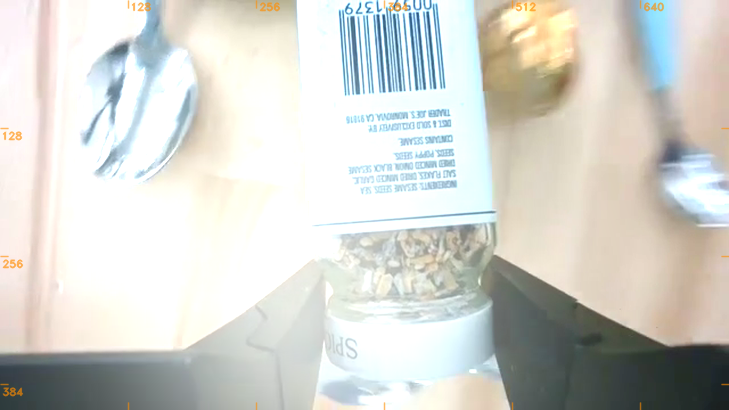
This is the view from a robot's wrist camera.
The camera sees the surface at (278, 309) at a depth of 0.07 m.
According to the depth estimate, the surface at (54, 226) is 0.14 m from the camera.
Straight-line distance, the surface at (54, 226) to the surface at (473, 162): 0.16 m.
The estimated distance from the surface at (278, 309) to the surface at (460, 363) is 0.04 m.
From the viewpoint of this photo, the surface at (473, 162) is 0.08 m away.
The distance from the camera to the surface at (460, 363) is 0.08 m.
